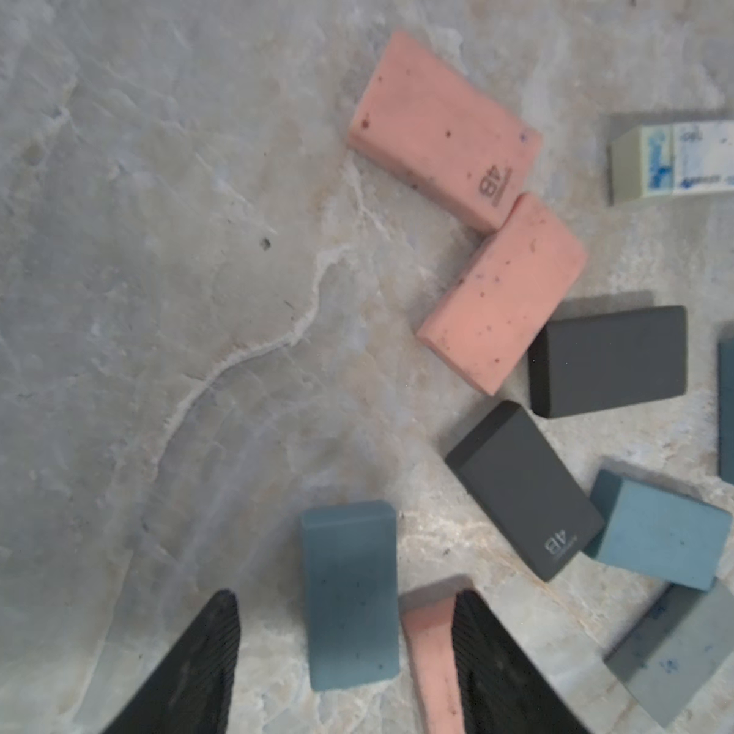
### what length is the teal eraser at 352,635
46 millimetres.

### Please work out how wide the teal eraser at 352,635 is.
24 millimetres.

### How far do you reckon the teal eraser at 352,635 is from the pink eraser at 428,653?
23 millimetres.

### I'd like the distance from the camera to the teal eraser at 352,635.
108 millimetres.

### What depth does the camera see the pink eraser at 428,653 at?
113 millimetres.

